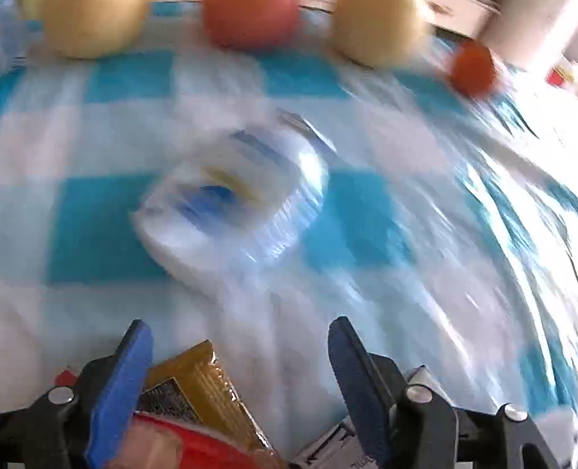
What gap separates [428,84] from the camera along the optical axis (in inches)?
10.01

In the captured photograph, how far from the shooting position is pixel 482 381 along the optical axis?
139 millimetres

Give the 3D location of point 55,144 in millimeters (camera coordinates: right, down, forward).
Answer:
(-121, -49, 150)

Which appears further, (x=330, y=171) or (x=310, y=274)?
(x=330, y=171)

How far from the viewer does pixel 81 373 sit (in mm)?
77

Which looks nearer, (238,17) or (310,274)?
(310,274)

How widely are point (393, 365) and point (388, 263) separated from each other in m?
0.076

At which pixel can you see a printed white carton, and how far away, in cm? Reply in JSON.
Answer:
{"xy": [346, 468], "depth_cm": 8.8}

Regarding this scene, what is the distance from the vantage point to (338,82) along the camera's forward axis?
0.223 metres

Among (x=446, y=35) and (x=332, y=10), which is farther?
(x=446, y=35)

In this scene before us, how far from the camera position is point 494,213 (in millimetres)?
197

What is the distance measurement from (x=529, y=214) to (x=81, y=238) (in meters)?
0.273

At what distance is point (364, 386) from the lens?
0.083 m

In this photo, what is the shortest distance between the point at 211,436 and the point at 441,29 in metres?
1.730

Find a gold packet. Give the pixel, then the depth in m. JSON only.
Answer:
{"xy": [204, 389], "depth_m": 0.105}

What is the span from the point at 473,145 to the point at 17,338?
292mm

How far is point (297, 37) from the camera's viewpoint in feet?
0.806

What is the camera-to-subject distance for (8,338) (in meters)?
0.100

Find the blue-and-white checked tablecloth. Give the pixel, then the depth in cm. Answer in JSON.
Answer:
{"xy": [17, 207], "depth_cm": 12.8}

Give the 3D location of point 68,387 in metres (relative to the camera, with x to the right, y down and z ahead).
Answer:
(-0.053, 0.038, 0.067)
